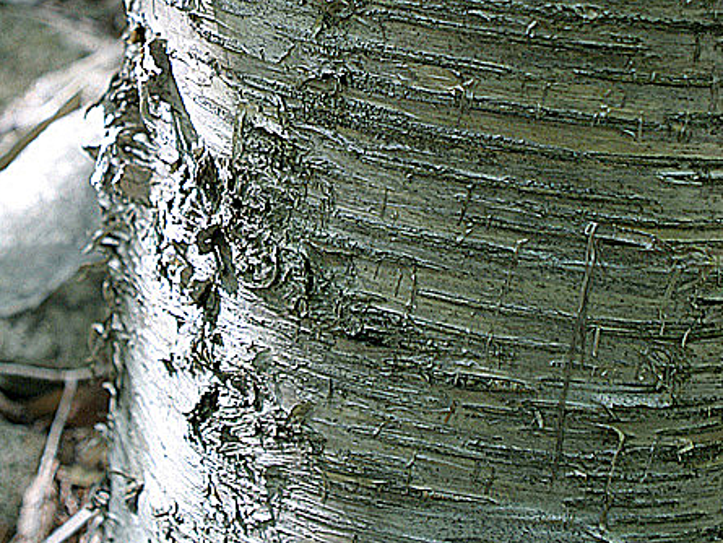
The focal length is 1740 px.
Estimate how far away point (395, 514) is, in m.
0.792
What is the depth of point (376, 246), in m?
0.776
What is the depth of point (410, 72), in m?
0.759
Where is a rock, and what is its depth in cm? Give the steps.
Position in the image: (38, 252)
Edge pixels: (18, 360), (60, 119)
Span in pixels = sqrt((60 - 18)**2 + (360 - 119)**2) = 245 px
True span ~ 18.0 cm
Distance from the camera = focal length * true span / span in pixels = 1740 * 18.0 / 245 = 127.8 cm
